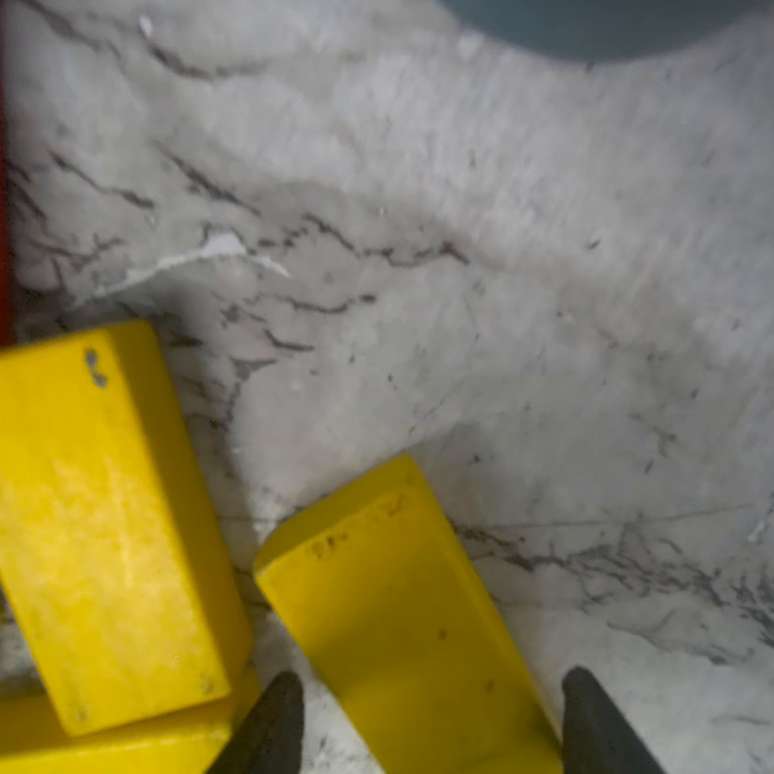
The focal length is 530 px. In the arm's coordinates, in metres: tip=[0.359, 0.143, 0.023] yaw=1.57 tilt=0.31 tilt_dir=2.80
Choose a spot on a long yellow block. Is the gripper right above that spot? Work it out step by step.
Long yellow block: pixel (368, 582)
Spot straight below the gripper: (438, 707)
Error right in the picture ≈ -0.012 m
Error up in the picture ≈ 0.024 m
Picture right, in the arm's axes = (cos(yaw), sin(yaw)) = (cos(1.57), sin(1.57)) = (0.001, 1.000)
Picture up, in the arm's axes = (-sin(yaw), cos(yaw)) = (-1.000, 0.001)
Move = error right × picture right + error up × picture up = -0.012 × (0.001, 1.000) + 0.024 × (-1.000, 0.001) = (-0.024, -0.012) m
Goal = tip + move = (0.359, 0.143) + (-0.024, -0.012) = (0.335, 0.131) m
Length of the move = √((-0.024)² + (-0.012)²) = 0.027 m
Lined up (within 0.02 m)? 0.027 ≥ 0.02, so no
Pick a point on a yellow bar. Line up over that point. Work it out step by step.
Yellow bar: pixel (58, 417)
Spot straight below the gripper: (438, 707)
Error right in the picture ≈ -0.057 m
Error up in the picture ≈ 0.050 m
Picture right, in the arm's axes = (cos(yaw), sin(yaw)) = (cos(1.57), sin(1.57)) = (0.001, 1.000)
Picture up, in the arm's axes = (-sin(yaw), cos(yaw)) = (-1.000, 0.001)
Move = error right × picture right + error up × picture up = -0.057 × (0.001, 1.000) + 0.050 × (-1.000, 0.001) = (-0.050, -0.057) m
Goal = tip + move = (0.359, 0.143) + (-0.050, -0.057) = (0.309, 0.086) m
Length of the move = √((-0.050)² + (-0.057)²) = 0.076 m
Lined up before the move (within 0.02 m)? 0.076 ≥ 0.02, so no
